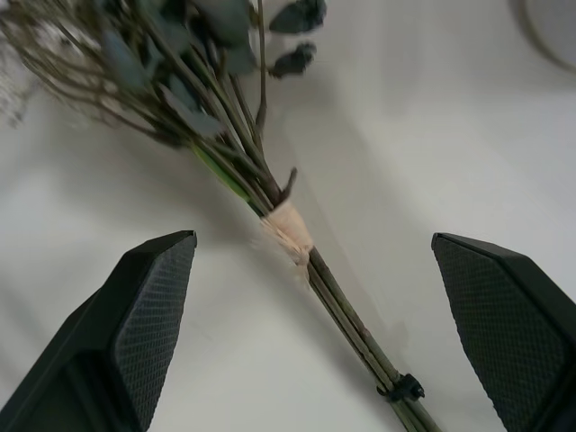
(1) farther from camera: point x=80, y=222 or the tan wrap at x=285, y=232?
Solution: The more distant is point x=80, y=222.
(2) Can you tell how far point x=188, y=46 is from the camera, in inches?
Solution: Estimated at 4.6 inches.
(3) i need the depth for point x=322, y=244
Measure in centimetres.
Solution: I'd say 15.3 centimetres.
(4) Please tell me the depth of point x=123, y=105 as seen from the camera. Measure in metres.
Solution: It's roughly 0.146 metres from the lens.
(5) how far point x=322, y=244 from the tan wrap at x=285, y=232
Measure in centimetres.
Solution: It's about 2.0 centimetres.
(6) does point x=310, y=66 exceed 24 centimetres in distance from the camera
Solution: No.
